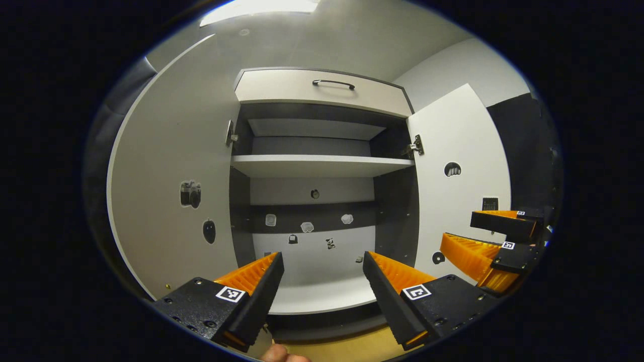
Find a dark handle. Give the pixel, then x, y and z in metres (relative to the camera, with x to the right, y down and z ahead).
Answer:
[333, 83], at (0.032, -0.318, 0.370)

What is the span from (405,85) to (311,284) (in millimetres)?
2061

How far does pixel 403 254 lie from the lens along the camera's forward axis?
0.42 metres

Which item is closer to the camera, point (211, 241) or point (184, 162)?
point (184, 162)

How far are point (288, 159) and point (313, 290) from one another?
496 mm

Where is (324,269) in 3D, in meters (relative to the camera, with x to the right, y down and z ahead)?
(0.009, 0.386, 0.545)

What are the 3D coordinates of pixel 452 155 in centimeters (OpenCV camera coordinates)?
(29.7, -7.1, 27.4)

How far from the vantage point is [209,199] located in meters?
0.20

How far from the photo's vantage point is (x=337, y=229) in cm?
57.5

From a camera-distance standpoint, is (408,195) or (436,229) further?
(408,195)

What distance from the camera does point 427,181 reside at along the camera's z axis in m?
0.35

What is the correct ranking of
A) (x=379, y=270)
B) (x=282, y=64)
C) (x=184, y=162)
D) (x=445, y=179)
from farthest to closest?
(x=282, y=64) > (x=445, y=179) > (x=184, y=162) > (x=379, y=270)

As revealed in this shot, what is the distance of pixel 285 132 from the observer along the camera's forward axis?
0.54m

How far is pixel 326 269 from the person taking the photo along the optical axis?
54.7cm

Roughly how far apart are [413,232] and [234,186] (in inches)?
19.77

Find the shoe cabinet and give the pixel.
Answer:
(322, 166)

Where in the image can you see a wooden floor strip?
[342,350]

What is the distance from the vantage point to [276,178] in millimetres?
561

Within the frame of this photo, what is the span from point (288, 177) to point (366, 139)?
14.35 inches

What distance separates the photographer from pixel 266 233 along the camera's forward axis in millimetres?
535
